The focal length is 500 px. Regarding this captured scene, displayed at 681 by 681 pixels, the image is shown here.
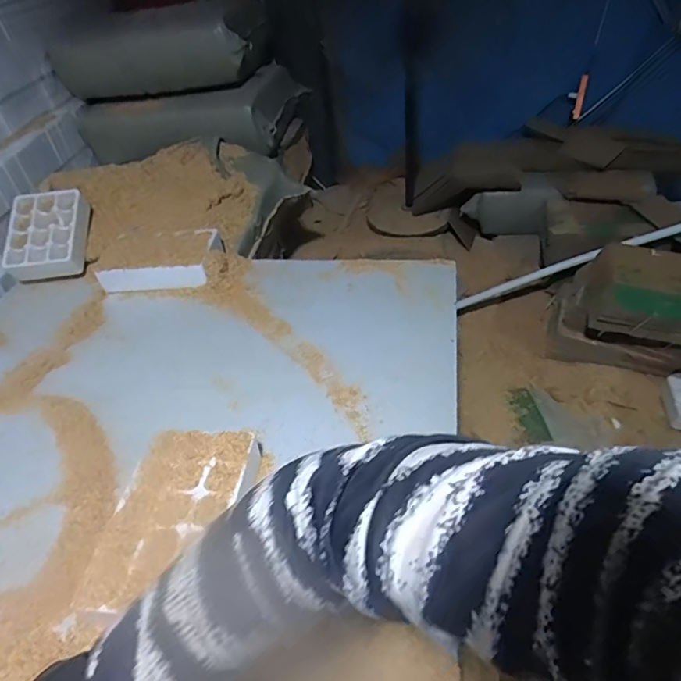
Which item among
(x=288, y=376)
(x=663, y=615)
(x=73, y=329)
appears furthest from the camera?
(x=73, y=329)

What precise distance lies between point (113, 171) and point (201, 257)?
0.566m

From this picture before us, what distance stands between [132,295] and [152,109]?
45.74 inches

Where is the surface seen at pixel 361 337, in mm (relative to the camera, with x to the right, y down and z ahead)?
(54, -7, 1243)

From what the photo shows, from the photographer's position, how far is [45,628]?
2.312 ft

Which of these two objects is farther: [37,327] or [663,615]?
[37,327]

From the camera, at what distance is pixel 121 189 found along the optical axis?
61.93 inches

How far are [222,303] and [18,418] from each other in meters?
0.506

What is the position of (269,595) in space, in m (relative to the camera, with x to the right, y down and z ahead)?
(-0.039, 0.141, 0.275)

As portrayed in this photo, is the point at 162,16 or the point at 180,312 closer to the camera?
the point at 180,312

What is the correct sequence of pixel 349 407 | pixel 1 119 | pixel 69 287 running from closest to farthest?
pixel 349 407, pixel 69 287, pixel 1 119

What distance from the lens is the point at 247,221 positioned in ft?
5.242

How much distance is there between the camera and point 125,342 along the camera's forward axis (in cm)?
118.9

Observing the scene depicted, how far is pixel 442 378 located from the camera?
3.312 feet

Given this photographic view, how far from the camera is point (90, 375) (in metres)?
1.101

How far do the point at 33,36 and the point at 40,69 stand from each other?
0.117 metres

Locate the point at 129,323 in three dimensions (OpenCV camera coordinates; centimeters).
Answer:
(-52.7, -4.2, 124.2)

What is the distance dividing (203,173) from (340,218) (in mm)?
975

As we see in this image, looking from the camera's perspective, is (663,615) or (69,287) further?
(69,287)

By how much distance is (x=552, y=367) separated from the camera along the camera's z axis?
6.549 feet

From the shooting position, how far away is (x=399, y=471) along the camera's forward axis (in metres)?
0.264

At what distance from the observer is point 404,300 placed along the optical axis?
122.1 cm

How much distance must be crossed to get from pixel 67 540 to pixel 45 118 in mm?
1819
